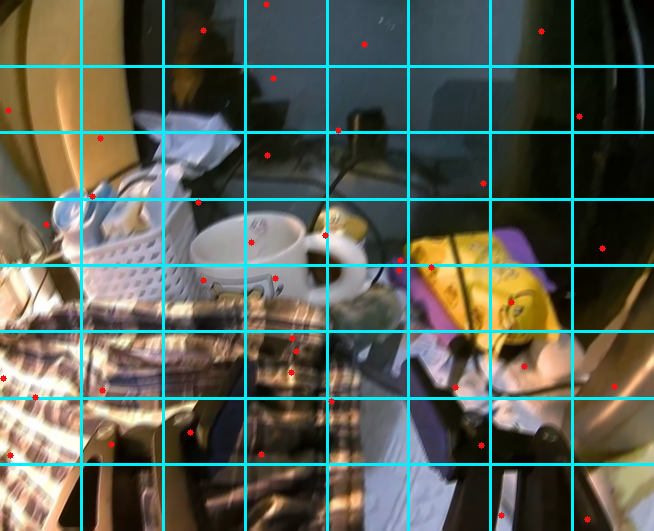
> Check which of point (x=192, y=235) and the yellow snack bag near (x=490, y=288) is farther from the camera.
That's point (x=192, y=235).
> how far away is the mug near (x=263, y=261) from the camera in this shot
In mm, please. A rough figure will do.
The depth is 195 mm.
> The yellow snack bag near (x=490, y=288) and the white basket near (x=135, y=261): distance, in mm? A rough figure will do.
Best guess: 255 mm.
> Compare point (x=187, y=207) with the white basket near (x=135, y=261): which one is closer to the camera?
The white basket near (x=135, y=261) is the nearer one.
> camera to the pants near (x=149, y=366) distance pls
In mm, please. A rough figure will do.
Looks like 149 mm.
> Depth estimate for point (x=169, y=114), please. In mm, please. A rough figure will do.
Point (x=169, y=114) sits about 216 mm away.
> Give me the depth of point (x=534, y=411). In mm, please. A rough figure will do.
The depth is 149 mm.
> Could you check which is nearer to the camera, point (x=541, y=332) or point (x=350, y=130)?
Point (x=541, y=332) is nearer.
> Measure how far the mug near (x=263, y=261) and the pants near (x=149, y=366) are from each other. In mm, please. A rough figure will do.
Around 109 mm, point to point.
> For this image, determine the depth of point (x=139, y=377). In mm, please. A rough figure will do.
141 mm or so.
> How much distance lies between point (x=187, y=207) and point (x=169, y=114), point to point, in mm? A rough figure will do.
Best guess: 107 mm.
